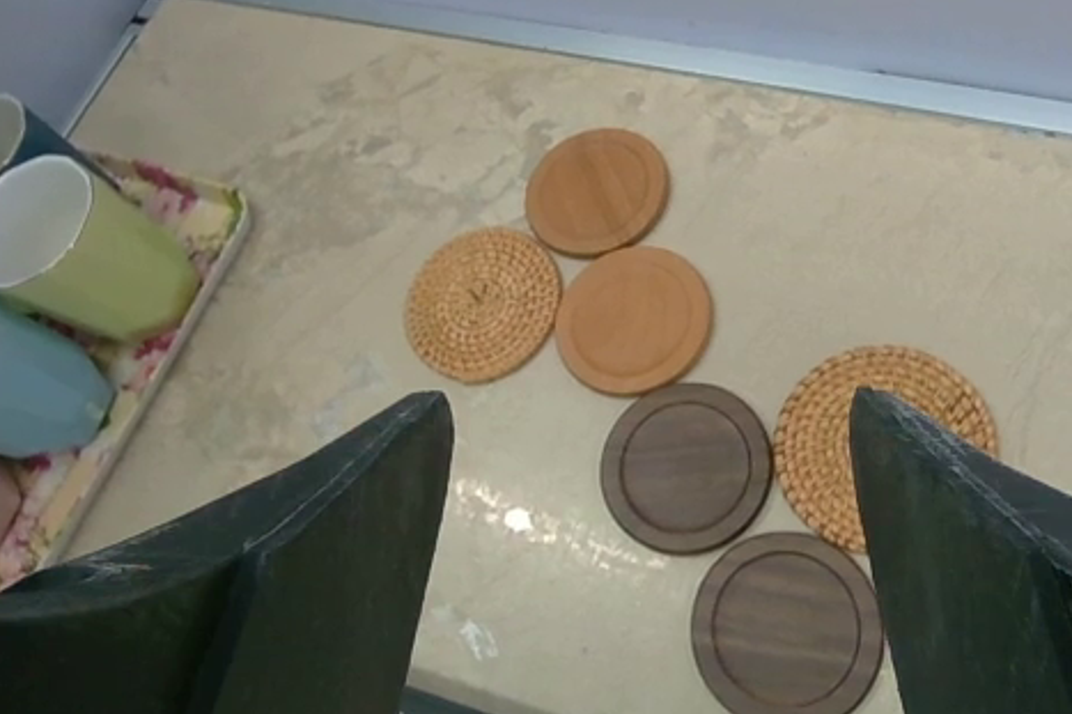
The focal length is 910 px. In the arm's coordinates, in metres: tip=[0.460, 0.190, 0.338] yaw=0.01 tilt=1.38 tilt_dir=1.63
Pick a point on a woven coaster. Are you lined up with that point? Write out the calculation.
Woven coaster: at (485, 297)
Spot straight below the gripper: (817, 654)
Offset right in the image ≈ -0.177 m
Offset up in the image ≈ 0.205 m
Image right, in the arm's axes = (cos(yaw), sin(yaw)) = (cos(0.01), sin(0.01)) = (1.000, 0.010)
Image up, in the arm's axes = (-sin(yaw), cos(yaw)) = (-0.010, 1.000)
Move = offset right · image right + offset up · image up = -0.177 · (1.000, 0.010) + 0.205 · (-0.010, 1.000) = (-0.179, 0.203) m
Target = tip + move = (0.460, 0.190) + (-0.179, 0.203) = (0.281, 0.393) m
Distance to move = √((-0.179)² + 0.203²) = 0.271 m
Lined up (within 0.02 m)? 0.271 ≥ 0.02, so no
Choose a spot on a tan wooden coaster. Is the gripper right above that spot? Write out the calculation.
Tan wooden coaster: at (597, 189)
Spot straight below the gripper: (817, 654)
Offset right in the image ≈ -0.108 m
Offset up in the image ≈ 0.268 m
Image right, in the arm's axes = (cos(yaw), sin(yaw)) = (cos(0.01), sin(0.01)) = (1.000, 0.010)
Image up, in the arm's axes = (-sin(yaw), cos(yaw)) = (-0.010, 1.000)
Move = offset right · image right + offset up · image up = -0.108 · (1.000, 0.010) + 0.268 · (-0.010, 1.000) = (-0.111, 0.267) m
Target = tip + move = (0.460, 0.190) + (-0.111, 0.267) = (0.349, 0.457) m
Distance to move = √((-0.111)² + 0.267²) = 0.289 m
Lined up (within 0.02 m)? 0.289 ≥ 0.02, so no
